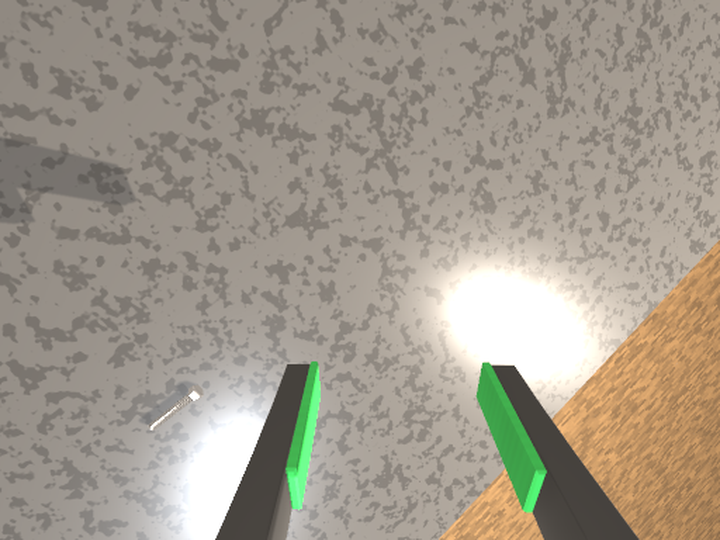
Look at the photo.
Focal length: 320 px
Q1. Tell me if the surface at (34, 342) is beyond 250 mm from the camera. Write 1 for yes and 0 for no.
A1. 0

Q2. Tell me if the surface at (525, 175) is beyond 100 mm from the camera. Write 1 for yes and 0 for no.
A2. 1

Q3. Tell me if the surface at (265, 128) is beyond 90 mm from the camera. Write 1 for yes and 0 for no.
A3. 1

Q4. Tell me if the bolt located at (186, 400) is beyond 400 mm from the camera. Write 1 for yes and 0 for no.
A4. 0

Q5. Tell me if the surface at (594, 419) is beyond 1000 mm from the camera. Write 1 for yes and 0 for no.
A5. 1

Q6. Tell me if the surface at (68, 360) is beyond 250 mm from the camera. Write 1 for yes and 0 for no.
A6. 0

